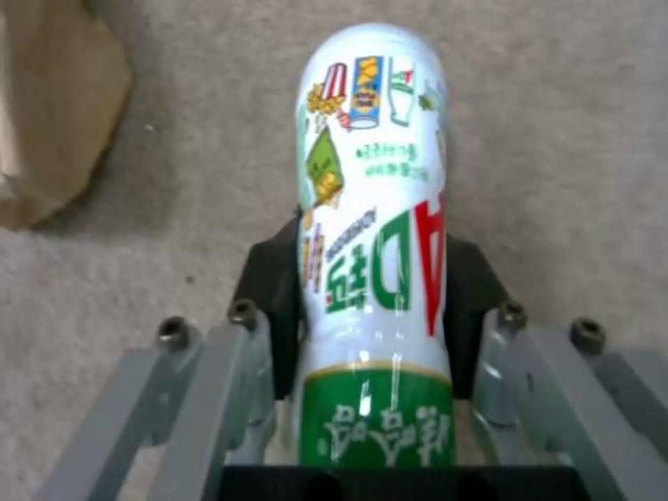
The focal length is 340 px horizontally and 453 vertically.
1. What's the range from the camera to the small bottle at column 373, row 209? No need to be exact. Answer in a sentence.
The camera sees the small bottle at column 373, row 209 at a depth of 4 in.
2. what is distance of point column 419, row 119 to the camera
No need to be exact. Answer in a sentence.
Point column 419, row 119 lies at roughly 4 in from the camera.
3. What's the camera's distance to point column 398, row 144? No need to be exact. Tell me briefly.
The depth of point column 398, row 144 is 4 in.
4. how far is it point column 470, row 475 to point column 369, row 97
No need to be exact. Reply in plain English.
Straight-line distance, point column 470, row 475 to point column 369, row 97: 3 in.
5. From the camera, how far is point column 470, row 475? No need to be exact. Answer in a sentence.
The camera is separated from point column 470, row 475 by 2 in.
